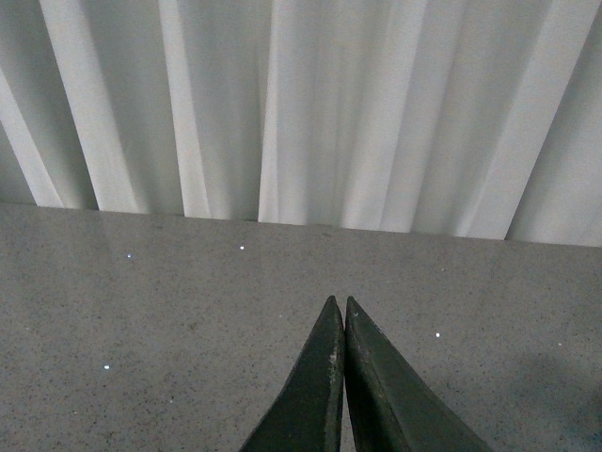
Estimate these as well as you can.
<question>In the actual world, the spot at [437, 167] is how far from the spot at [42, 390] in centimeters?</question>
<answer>Around 59.1 cm.</answer>
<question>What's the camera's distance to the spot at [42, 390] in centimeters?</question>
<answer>Around 37.2 cm.</answer>
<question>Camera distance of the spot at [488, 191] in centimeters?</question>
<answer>Around 60.0 cm.</answer>
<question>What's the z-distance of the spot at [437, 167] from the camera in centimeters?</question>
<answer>Around 60.0 cm.</answer>
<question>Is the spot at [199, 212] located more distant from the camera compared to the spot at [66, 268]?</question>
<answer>Yes.</answer>
